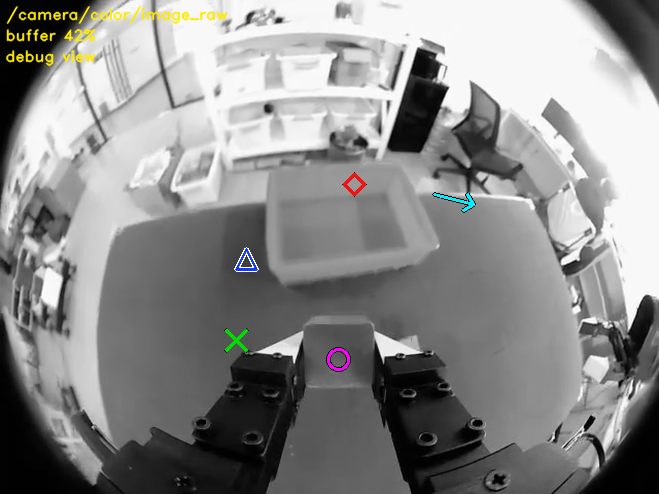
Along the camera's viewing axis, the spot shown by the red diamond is 37 centimetres out.
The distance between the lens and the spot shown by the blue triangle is 32 centimetres.
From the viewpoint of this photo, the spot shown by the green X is 26 centimetres away.
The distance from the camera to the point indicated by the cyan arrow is 44 centimetres.
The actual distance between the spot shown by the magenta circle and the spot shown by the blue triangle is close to 27 centimetres.
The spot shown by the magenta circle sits 9 centimetres from the camera.
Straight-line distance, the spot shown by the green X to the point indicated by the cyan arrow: 55 centimetres.
